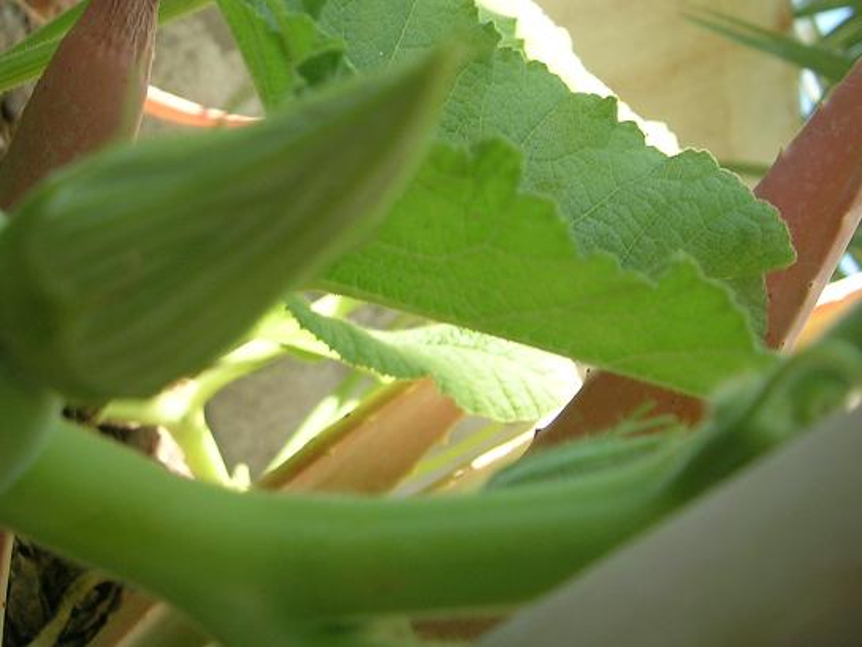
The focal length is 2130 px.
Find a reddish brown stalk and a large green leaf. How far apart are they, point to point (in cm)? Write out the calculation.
Reddish brown stalk: pixel (371, 443), depth: about 59.7 cm
Large green leaf: pixel (515, 111), depth: about 47.9 cm
Difference in the image plane: about 9.4 cm
Depth difference = 59.7 - 47.9 = 11.8 cm
Distance = sqrt(difference in the image plane^2 + depth difference^2) = sqrt(9.4^2 + 11.8^2) = 15.1 cm
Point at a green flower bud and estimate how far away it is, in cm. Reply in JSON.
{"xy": [198, 233], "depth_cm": 28.5}
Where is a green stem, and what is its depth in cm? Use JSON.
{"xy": [319, 538], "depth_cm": 30.0}
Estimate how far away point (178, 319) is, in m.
0.288
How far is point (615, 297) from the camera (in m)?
0.382
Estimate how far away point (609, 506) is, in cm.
29.6
